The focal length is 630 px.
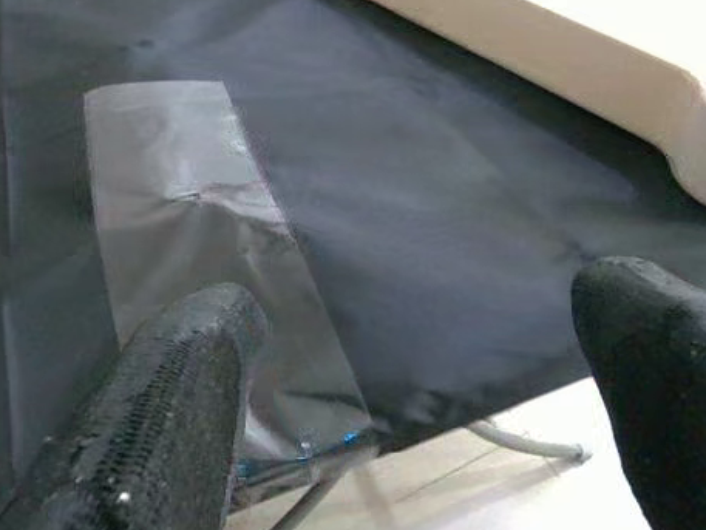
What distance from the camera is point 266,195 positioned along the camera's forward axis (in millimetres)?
189

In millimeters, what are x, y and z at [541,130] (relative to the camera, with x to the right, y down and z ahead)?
(66, -47, 215)

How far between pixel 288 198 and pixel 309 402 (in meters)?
0.067

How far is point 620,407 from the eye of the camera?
8.4cm

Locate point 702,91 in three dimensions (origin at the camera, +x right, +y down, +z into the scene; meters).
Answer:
(0.101, -0.050, 0.175)

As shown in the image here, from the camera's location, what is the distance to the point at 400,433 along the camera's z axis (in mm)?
149

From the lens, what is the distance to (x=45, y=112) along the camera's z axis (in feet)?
0.739

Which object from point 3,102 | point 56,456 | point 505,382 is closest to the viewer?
point 56,456

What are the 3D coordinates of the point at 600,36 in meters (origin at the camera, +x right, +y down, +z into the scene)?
(0.079, -0.073, 0.194)

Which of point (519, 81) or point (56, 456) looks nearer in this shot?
point (56, 456)

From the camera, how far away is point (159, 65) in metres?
0.243

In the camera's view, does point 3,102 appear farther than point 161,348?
Yes

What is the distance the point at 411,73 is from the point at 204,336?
18.3 centimetres

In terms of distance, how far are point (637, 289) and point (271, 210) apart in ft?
0.392

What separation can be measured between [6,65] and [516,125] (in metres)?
0.199

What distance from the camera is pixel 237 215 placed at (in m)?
0.180

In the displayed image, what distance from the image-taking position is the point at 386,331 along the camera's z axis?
16.1 cm

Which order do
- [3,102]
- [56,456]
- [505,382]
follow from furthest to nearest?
[3,102]
[505,382]
[56,456]

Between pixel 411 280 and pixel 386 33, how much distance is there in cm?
13.6

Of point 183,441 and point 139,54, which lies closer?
point 183,441

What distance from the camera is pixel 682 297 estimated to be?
0.077 m

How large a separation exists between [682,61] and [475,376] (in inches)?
4.47

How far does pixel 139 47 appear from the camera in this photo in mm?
253
